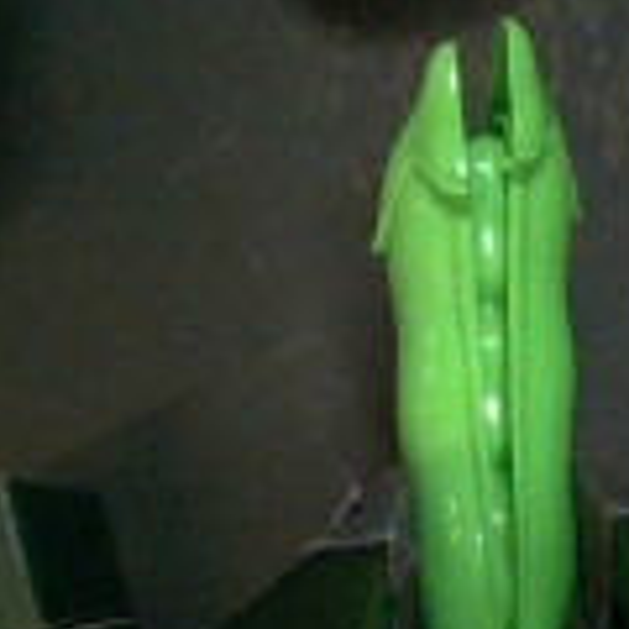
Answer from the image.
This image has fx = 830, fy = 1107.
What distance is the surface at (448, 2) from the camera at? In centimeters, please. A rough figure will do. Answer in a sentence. From where the picture was taken, the surface at (448, 2) is about 19 cm away.
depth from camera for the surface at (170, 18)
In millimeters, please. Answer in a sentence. Measured from the camera, the surface at (170, 18) is 197 mm away.
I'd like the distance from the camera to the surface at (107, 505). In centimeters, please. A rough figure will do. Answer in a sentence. The camera sees the surface at (107, 505) at a depth of 18 cm.
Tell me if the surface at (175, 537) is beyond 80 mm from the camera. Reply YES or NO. YES.
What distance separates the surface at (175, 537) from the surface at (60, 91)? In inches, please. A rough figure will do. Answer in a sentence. The Euclidean distance from the surface at (175, 537) to the surface at (60, 91) measures 3 in.
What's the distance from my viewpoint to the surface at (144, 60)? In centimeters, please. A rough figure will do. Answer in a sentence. The depth of the surface at (144, 60) is 20 cm.
